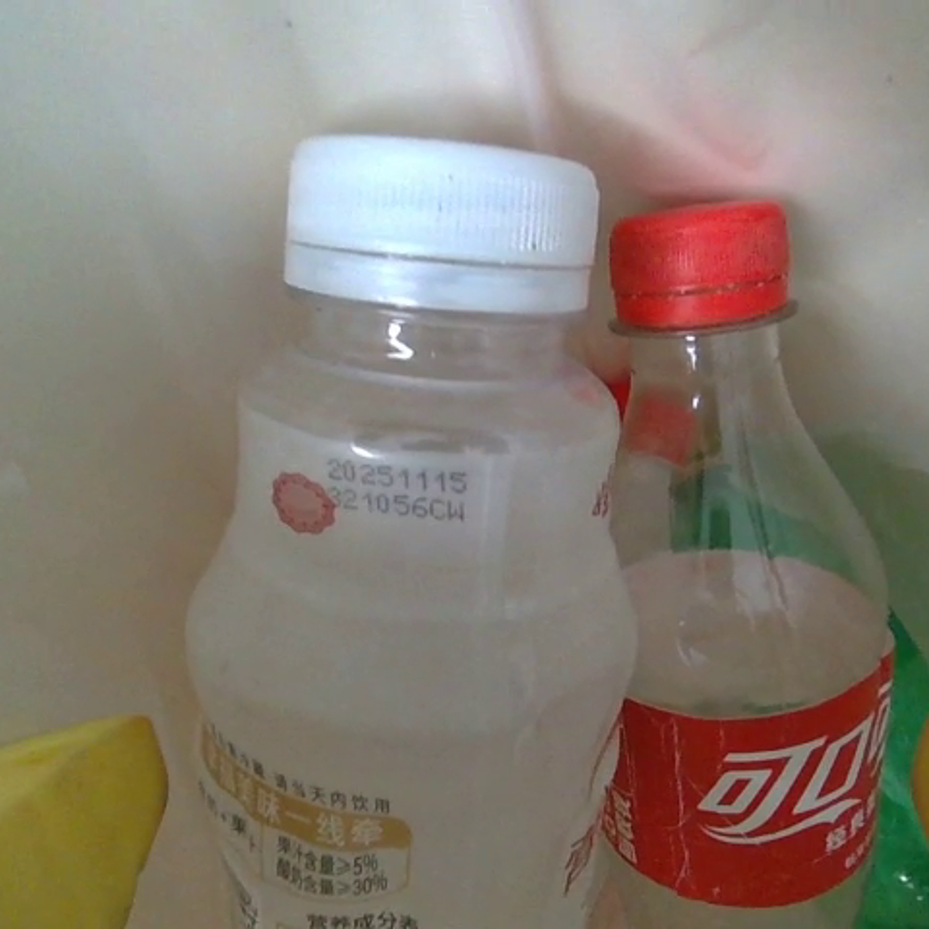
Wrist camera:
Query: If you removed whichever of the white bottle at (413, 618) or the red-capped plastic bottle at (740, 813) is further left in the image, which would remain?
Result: The red-capped plastic bottle
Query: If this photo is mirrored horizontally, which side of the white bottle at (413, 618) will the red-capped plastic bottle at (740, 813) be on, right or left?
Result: Left
